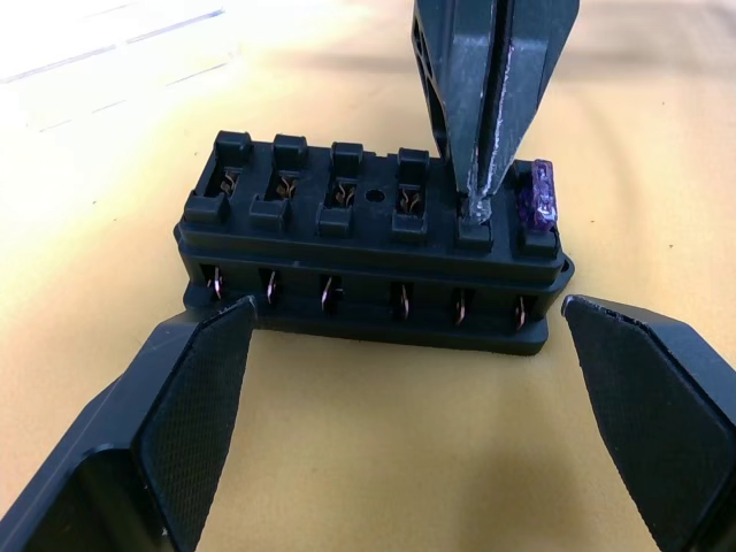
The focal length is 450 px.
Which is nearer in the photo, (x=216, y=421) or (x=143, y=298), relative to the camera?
(x=216, y=421)

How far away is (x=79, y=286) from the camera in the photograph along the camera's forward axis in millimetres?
133

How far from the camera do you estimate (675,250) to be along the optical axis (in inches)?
5.42

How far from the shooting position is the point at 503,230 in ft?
0.350

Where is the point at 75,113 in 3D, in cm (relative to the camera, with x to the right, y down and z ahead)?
(-12.3, -6.6, 18.7)

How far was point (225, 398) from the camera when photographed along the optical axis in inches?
3.25

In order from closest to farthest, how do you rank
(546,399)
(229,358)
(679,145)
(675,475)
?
(675,475) → (229,358) → (546,399) → (679,145)

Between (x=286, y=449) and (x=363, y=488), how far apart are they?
0.066 ft

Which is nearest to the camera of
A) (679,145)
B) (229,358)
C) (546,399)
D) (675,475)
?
(675,475)

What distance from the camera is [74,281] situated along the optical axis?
134mm

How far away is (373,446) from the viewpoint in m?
0.105

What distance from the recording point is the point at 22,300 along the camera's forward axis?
0.427 ft

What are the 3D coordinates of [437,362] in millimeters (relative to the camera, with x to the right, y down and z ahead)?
(18, 24, 119)

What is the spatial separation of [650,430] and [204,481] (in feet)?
0.234

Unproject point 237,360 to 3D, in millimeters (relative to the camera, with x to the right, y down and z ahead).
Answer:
(-27, 18, 91)

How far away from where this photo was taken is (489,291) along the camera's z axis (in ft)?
0.352

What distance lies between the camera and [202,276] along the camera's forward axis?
0.115m

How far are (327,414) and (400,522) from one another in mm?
29

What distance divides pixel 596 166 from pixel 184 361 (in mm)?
153

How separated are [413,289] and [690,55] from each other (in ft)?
0.657

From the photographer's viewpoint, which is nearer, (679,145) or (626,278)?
(626,278)

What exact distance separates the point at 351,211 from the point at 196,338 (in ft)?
0.156

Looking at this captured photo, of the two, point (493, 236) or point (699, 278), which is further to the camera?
point (699, 278)
